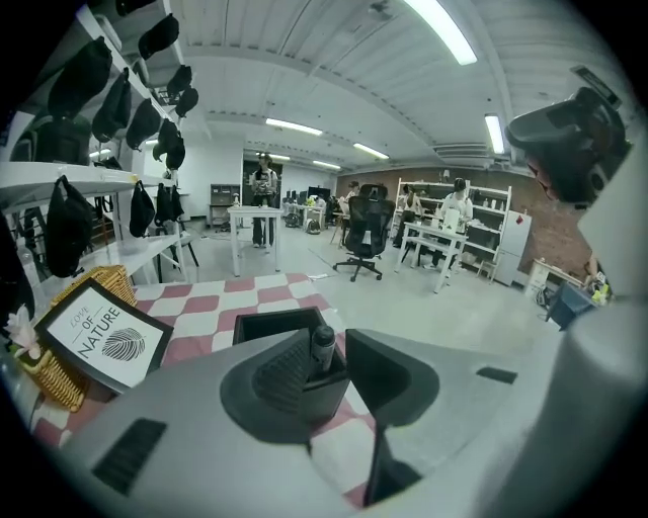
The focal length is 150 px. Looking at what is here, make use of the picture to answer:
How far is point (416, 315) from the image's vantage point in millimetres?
1303

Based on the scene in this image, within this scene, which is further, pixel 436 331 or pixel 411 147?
pixel 411 147

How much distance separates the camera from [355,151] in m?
4.360

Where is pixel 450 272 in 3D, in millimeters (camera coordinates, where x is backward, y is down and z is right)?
(-2298, 283, 2216)

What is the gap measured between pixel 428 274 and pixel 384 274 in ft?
2.955

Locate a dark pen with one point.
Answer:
[322,348]

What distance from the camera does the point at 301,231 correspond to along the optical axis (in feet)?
14.407

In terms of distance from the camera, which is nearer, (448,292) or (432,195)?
(448,292)

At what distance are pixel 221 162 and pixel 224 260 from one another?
3.432 metres

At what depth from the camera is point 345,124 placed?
294.2 cm

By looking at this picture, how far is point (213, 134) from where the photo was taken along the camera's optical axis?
2.966 metres

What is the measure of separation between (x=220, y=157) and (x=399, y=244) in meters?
5.478

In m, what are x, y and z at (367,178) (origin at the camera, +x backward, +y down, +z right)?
(-5.413, -3.027, 1.568)

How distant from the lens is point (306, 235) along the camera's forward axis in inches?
154.31

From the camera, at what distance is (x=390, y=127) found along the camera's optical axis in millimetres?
2704

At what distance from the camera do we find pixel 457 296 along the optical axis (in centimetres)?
165.1

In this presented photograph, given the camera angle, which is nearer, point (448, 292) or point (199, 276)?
point (199, 276)

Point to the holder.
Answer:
(266,327)

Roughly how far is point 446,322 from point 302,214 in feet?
15.526
